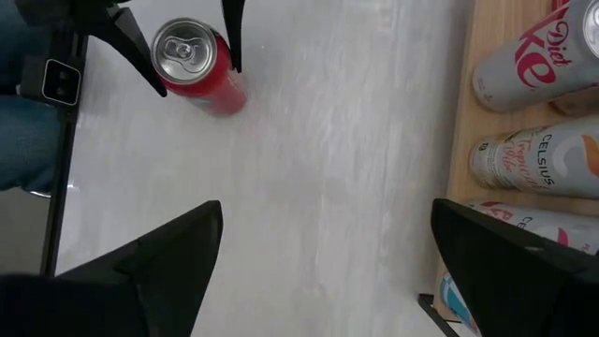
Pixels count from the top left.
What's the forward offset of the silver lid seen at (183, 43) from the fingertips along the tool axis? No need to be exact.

0.16 meters

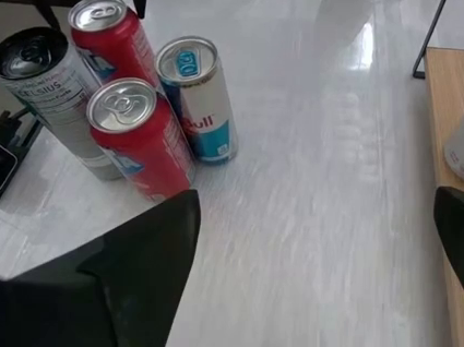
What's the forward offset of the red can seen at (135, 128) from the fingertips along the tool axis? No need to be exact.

0.15 meters

